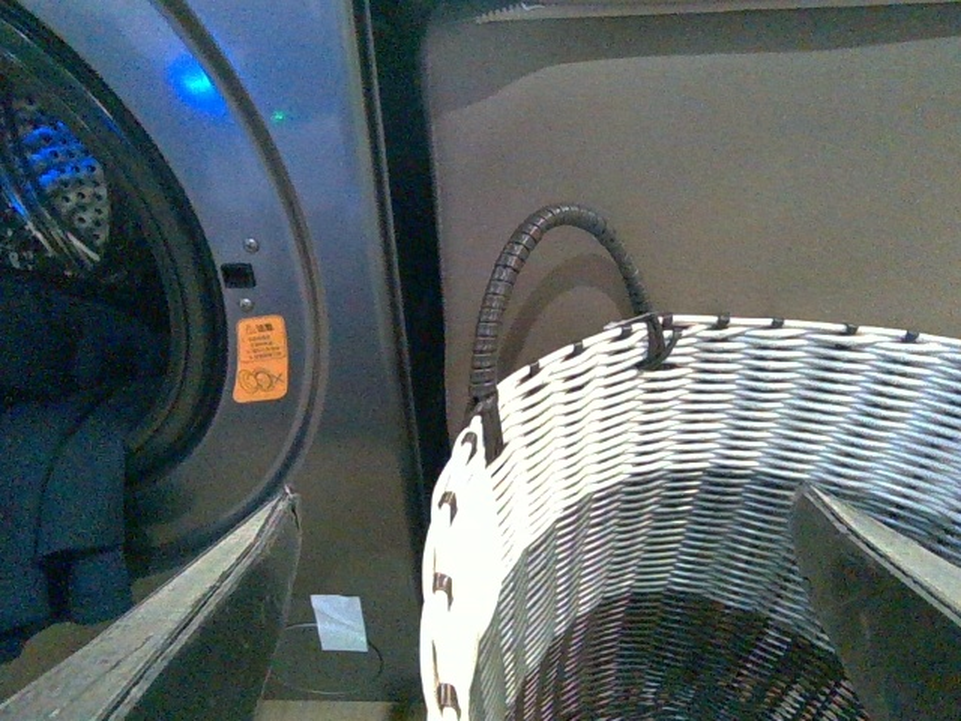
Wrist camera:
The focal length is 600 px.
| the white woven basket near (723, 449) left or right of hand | Right. |
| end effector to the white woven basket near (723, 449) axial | 0.250 meters. |
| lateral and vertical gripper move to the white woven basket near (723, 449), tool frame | 0.157 meters right, then 0.183 meters down. |
